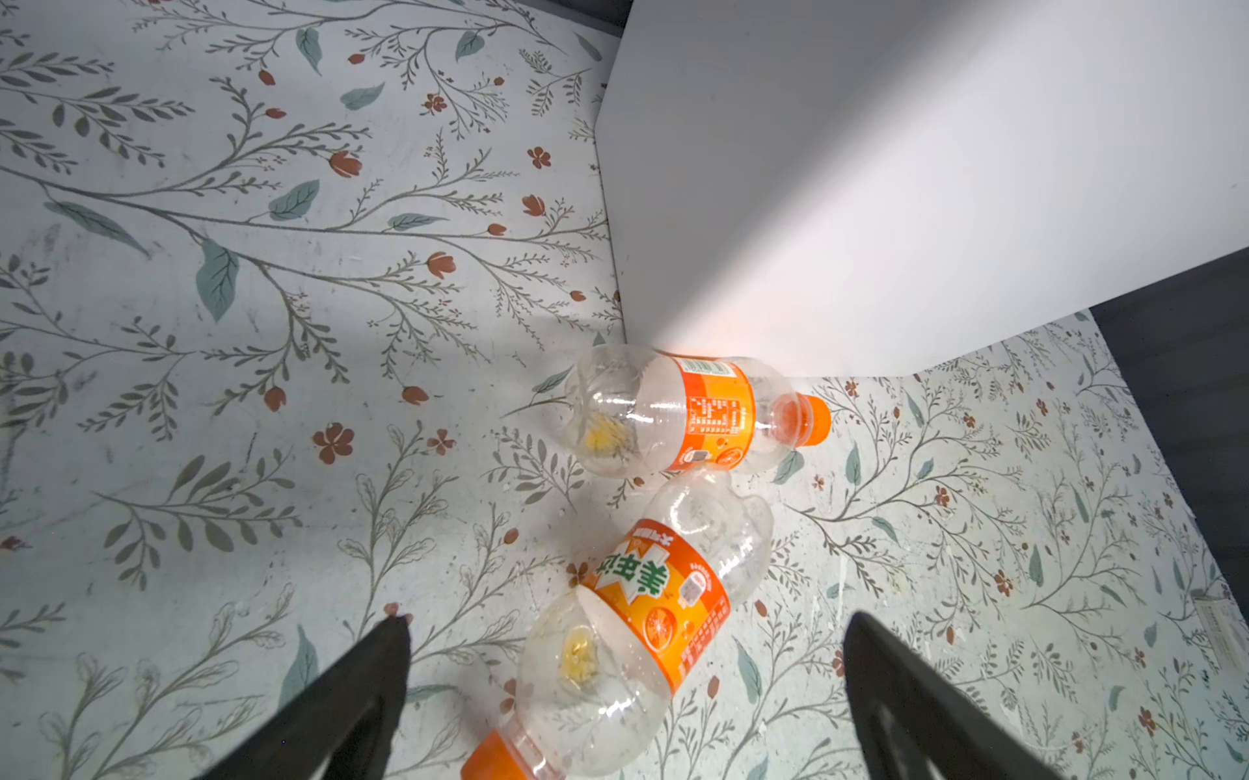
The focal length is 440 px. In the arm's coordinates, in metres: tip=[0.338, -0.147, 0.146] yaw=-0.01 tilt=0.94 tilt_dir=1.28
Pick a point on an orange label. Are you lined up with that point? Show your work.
Orange label: pixel (652, 580)
Where the gripper would land if lowered vertically: (519, 621)
Offset right in the image: about 0.043 m
Offset up in the image: about 0.015 m
Image right, in the arm's axes = (cos(yaw), sin(yaw)) = (cos(-0.01), sin(-0.01)) = (1.000, -0.010)
Image up, in the arm's axes = (-sin(yaw), cos(yaw)) = (0.010, 1.000)
Move = offset right * image right + offset up * image up = 0.043 * (1.000, -0.010) + 0.015 * (0.010, 1.000) = (0.043, 0.015) m
New position = tip + move = (0.338, -0.147) + (0.043, 0.015) = (0.381, -0.132) m
Length of the move = sqrt(0.043^2 + 0.015^2) = 0.046 m
Lined up (within 0.02 m)? 0.046 >= 0.02, so no
